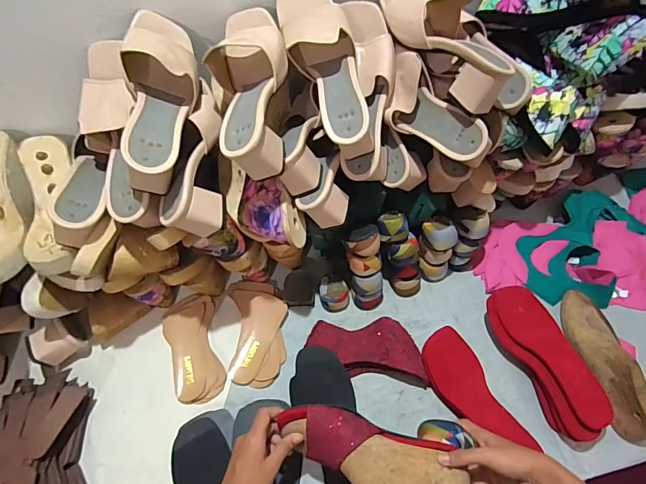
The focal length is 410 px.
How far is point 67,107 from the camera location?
2.133 feet

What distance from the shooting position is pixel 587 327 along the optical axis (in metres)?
0.61

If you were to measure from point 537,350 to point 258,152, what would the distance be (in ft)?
1.60

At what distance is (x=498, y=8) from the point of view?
23.32 inches

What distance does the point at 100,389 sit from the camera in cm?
67.2

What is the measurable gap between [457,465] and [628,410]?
29.3 centimetres

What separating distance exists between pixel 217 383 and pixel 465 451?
39.0 centimetres

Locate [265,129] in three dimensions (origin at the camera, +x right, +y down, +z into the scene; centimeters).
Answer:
(-6.3, -12.5, 49.7)

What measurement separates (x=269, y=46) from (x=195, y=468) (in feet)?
1.87

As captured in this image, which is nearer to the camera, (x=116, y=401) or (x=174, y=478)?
(x=174, y=478)

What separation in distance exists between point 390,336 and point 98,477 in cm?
47.2

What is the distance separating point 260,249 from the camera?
0.68 meters

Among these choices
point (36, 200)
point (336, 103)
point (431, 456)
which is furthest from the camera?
point (36, 200)

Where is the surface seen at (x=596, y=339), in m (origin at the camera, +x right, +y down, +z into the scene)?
(0.425, 0.151, 0.591)

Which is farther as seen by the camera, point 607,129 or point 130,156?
point 607,129

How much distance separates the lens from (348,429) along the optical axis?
0.49 meters

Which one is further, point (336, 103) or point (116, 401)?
point (116, 401)

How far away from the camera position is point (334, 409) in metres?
0.52

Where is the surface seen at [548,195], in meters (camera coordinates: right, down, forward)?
(0.446, -0.088, 0.790)

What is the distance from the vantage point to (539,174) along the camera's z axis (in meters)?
0.69

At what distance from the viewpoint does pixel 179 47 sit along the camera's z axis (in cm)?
55.9

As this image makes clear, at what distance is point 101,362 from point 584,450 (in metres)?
0.77

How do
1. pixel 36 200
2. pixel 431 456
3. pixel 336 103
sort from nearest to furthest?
pixel 431 456 < pixel 336 103 < pixel 36 200
